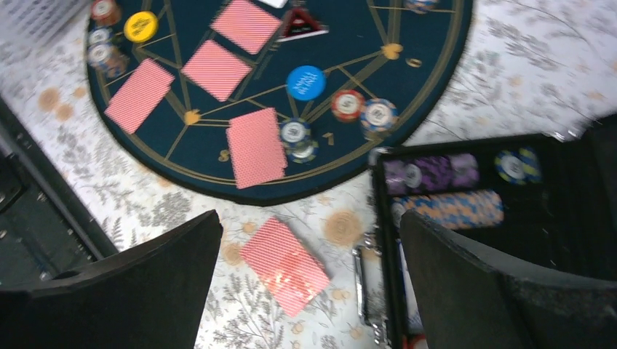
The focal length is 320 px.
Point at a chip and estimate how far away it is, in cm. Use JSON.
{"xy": [508, 163], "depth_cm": 34.6}
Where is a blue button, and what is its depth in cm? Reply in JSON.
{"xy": [307, 78], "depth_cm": 42.5}
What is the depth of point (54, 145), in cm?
47.9
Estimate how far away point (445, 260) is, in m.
0.099
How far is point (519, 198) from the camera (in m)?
0.353
